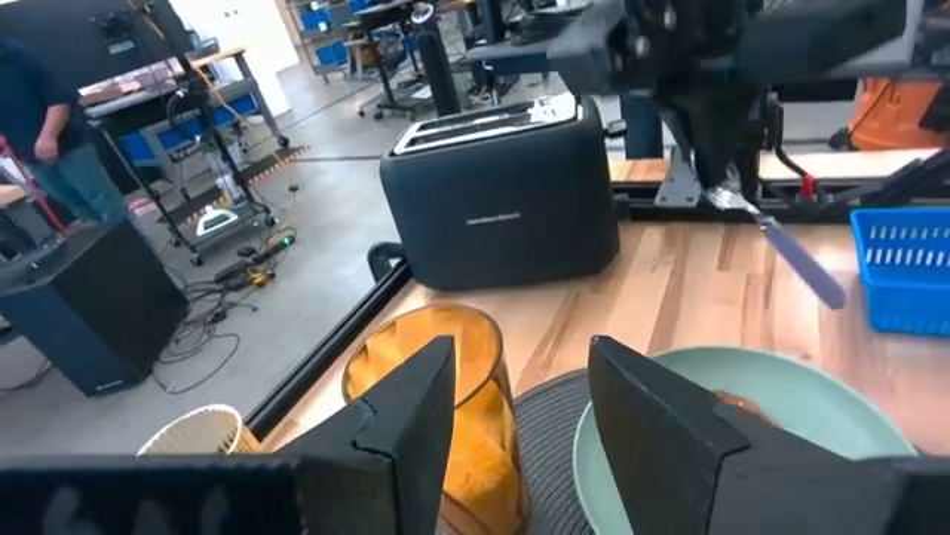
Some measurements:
Input: In the direction the fingers point, how far is the pale-green plate near (806,400) ahead of the jaws? Answer in centimeters.
Output: 18.5
Input: The gripper needs to line up with the pale-green plate near (806,400); what side-to-side move does that take? Answer in centimeters. Positive means left.
Output: -21.7
